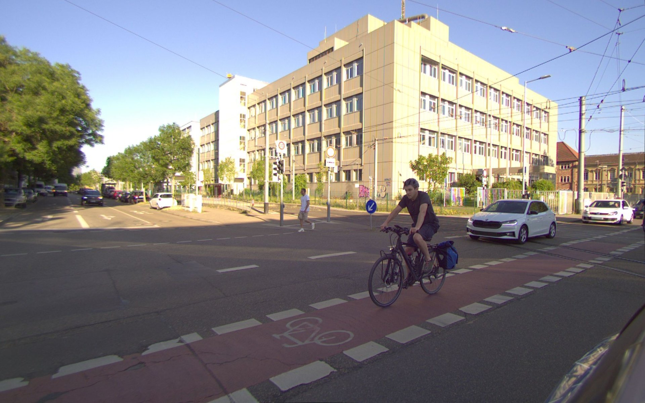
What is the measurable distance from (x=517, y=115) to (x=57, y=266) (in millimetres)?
71087

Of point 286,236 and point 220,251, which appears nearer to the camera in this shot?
point 220,251

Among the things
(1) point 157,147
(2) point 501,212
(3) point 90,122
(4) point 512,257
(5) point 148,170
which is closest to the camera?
(4) point 512,257

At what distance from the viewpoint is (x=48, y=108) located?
20.3 metres

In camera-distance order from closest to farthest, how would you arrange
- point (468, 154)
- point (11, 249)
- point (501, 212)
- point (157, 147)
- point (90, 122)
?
point (11, 249), point (501, 212), point (90, 122), point (157, 147), point (468, 154)

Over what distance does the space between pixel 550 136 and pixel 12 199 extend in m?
88.0

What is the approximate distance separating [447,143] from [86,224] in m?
44.5

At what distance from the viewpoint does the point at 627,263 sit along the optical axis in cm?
752

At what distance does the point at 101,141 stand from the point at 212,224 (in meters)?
14.8

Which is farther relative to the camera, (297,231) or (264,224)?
(264,224)

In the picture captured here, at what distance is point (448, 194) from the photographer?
36.0m

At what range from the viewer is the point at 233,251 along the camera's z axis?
29.9ft

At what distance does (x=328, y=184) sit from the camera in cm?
4981

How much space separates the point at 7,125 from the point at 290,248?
823 inches

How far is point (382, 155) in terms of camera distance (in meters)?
41.5

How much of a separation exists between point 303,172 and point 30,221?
133ft

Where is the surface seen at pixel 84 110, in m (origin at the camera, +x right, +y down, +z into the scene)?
(-16.59, -5.93, 23.70)

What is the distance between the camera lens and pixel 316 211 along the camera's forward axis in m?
28.0

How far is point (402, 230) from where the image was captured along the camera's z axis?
15.8ft

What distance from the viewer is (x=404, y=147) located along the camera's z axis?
4145cm

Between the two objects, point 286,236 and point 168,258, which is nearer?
point 168,258

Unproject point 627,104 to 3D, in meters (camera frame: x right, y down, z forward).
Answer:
(33.40, -9.65, 35.99)

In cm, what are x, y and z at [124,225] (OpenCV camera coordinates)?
(-951, 132, 1638)
